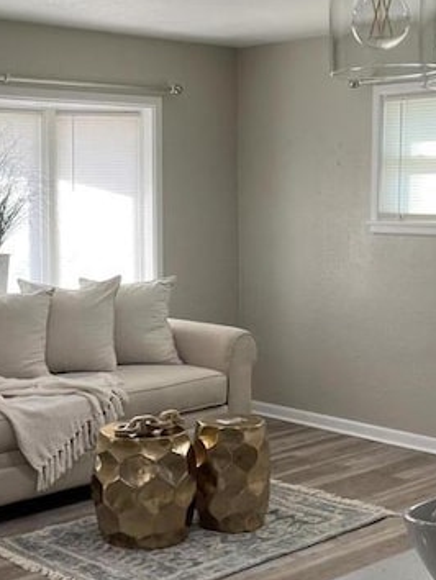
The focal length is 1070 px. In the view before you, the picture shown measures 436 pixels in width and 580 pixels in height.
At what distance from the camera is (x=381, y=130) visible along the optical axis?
5906 mm

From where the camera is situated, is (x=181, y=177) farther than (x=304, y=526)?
Yes

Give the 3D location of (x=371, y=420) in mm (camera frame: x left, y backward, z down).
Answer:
(-855, -6078, 724)

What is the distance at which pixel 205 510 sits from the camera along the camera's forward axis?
4376 millimetres

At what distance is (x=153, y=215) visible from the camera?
20.7ft

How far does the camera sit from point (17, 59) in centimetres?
552

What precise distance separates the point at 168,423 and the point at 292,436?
1.93 meters

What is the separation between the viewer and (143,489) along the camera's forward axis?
408cm

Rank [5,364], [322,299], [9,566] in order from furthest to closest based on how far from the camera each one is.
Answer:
[322,299] > [5,364] > [9,566]

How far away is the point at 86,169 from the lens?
20.0 ft

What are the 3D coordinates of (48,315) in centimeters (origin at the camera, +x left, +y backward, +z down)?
(84, -529, 12)

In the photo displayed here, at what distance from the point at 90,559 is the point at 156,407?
1.16 meters

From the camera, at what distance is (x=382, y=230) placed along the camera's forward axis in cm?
593

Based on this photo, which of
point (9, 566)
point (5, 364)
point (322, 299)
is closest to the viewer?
point (9, 566)

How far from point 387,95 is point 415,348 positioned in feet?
4.50

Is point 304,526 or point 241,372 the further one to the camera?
point 241,372

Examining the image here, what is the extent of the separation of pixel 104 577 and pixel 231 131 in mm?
3477

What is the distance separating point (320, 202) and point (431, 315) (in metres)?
1.01

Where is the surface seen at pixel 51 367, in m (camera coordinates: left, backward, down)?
(0.82, -5.28, 0.38)

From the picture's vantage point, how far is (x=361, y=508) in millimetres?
4737

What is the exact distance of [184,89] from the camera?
6.35m

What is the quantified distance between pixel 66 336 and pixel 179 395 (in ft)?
2.07

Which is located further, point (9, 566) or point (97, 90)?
point (97, 90)
